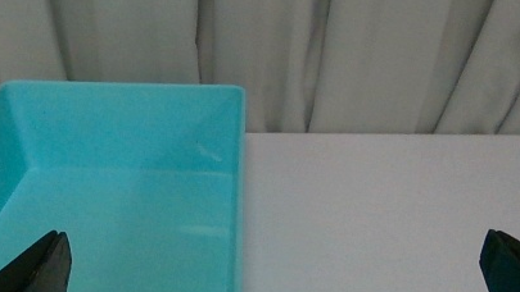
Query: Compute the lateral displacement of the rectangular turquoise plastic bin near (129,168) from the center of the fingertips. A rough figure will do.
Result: left 10 centimeters
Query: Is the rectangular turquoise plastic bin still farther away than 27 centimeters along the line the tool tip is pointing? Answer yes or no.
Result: yes
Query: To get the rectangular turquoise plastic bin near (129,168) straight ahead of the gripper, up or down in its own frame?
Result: down
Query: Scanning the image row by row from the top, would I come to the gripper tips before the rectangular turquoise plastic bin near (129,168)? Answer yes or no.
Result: no
